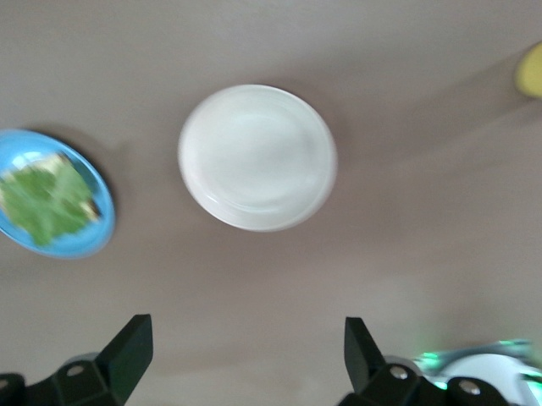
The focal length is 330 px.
[request] For alignment with the leaf, how should the TCP move sideways and vertically in the tool frame? Reply in plain English.
[reply] The offset is 12.4 inches left and 1.2 inches up.
[request] From the tips of the fingers, how far is it to the cream-white plate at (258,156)? Reply in plain English.
[reply] approx 12.0 inches
[request] Estimate the distance from the camera to the leaf. Reply in plain English.
[reply] I'd say 18.4 inches.
